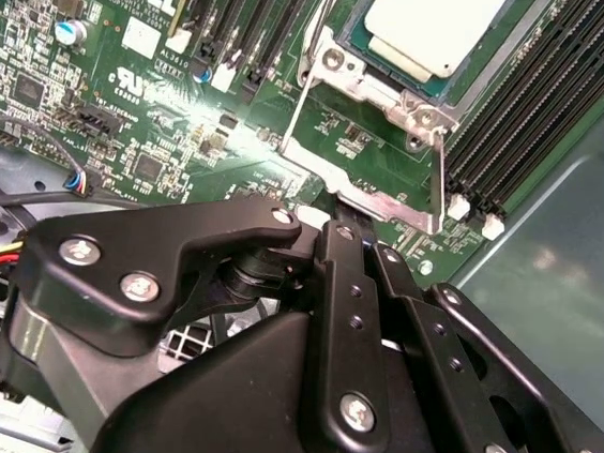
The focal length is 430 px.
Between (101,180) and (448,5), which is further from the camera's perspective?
(101,180)

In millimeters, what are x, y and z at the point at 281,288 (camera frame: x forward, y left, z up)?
(117, 6, -17)

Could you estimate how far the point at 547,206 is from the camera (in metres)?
0.19

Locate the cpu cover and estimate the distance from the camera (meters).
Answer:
(397, 89), 0.176 meters

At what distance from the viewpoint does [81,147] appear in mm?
197

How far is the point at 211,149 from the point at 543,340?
6.32 inches

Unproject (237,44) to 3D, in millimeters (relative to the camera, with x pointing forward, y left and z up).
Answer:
(169, 26, 73)

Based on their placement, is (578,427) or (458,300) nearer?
(578,427)

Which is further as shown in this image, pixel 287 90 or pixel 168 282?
pixel 287 90

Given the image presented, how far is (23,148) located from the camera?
19.8cm

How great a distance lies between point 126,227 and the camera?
8.3 cm

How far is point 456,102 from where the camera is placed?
179mm

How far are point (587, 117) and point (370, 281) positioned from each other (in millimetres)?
146

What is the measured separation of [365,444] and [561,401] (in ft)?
0.21

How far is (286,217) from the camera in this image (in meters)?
0.12

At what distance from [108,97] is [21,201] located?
6.2 centimetres

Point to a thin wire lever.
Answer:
(322,21)

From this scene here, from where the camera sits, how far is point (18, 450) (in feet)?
0.59

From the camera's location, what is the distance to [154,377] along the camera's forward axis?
7.0 cm

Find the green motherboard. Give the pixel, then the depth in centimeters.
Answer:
(160, 109), 18.7 centimeters
